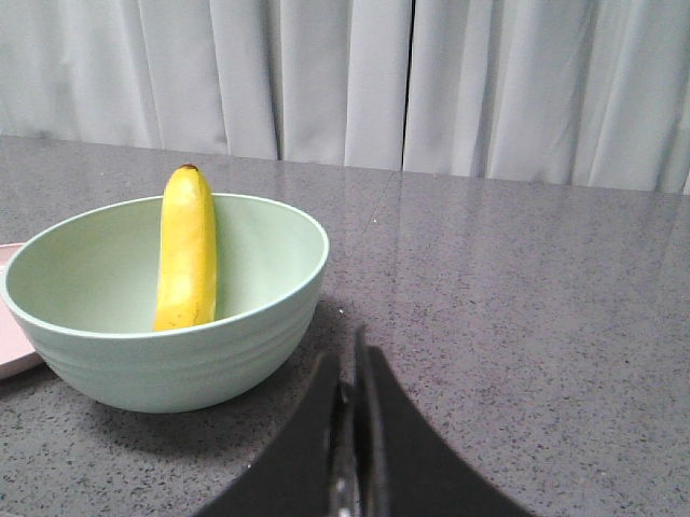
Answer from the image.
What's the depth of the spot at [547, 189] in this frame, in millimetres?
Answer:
Close to 743 mm.
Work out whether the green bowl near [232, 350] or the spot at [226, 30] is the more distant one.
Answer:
Farther: the spot at [226, 30]
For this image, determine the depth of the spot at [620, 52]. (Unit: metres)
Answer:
Approximately 0.668 m.
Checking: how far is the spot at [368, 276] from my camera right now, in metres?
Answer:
About 0.512 m from the camera.
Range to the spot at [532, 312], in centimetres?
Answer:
Estimated at 45.7 cm.
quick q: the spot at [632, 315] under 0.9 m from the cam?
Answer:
Yep.
